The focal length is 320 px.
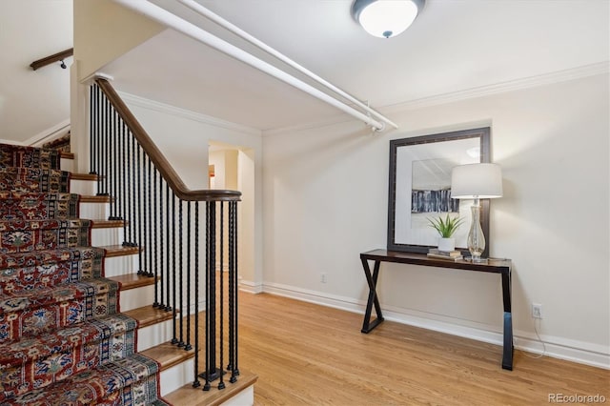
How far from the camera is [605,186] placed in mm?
2430

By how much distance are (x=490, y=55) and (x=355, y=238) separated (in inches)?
84.5

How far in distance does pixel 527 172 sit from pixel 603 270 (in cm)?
92

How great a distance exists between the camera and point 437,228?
298cm

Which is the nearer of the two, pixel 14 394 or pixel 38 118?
pixel 14 394

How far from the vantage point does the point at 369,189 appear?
11.7 ft

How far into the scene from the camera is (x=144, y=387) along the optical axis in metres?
1.58

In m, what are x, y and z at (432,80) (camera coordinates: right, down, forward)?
(1.13, -1.09, 2.80)

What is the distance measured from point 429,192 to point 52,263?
3022 mm

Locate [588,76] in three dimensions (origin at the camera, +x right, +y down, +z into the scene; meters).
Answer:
(2.25, -1.00, 2.50)

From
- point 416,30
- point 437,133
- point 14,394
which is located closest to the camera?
point 14,394

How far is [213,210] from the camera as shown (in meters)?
1.69

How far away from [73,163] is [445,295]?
3593 millimetres

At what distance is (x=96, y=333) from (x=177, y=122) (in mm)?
2427

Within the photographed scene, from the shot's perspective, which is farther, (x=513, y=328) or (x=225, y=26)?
(x=513, y=328)

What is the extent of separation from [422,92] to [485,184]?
3.77 feet

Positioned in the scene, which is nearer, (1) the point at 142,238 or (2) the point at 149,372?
(2) the point at 149,372

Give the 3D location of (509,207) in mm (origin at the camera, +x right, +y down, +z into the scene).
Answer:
(1800, 38, 2777)

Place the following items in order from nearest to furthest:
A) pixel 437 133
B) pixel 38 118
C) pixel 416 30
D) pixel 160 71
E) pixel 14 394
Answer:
pixel 14 394 < pixel 416 30 < pixel 160 71 < pixel 437 133 < pixel 38 118

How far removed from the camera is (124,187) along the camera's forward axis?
2.32 meters

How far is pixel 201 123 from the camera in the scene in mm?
3682

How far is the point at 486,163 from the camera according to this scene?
2584 millimetres

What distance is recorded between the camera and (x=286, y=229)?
4242 mm
